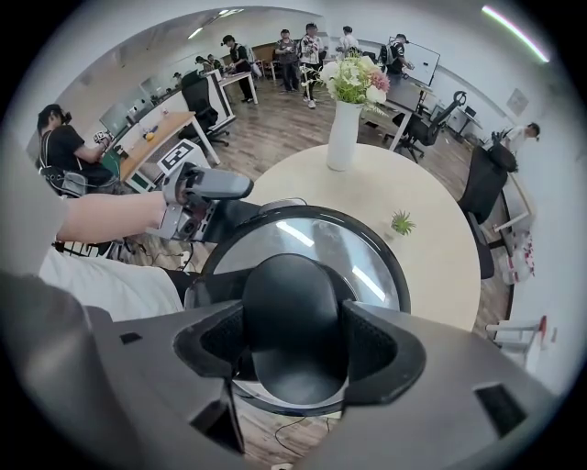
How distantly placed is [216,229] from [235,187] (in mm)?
107

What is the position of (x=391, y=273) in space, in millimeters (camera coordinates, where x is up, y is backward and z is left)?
(-40, -126, -102)

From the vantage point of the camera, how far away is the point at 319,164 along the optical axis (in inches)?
19.62

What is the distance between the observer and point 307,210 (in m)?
0.148

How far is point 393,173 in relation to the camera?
468 mm

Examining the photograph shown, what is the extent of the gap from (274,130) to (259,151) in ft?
1.824

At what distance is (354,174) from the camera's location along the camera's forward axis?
1.549 feet

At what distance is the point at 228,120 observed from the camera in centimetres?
212.5

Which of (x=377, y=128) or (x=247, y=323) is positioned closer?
(x=247, y=323)

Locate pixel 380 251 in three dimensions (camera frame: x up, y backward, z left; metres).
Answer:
(-0.018, -0.132, -0.090)

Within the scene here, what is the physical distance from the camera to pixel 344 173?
475mm

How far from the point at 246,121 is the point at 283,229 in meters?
3.057

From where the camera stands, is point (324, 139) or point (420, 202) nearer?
point (420, 202)

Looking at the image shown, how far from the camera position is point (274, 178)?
484mm

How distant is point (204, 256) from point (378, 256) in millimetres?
1463

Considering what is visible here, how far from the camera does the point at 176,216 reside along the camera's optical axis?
0.159 m

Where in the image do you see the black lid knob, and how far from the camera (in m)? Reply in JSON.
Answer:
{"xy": [293, 313], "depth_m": 0.090}

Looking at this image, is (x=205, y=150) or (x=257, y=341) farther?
(x=205, y=150)
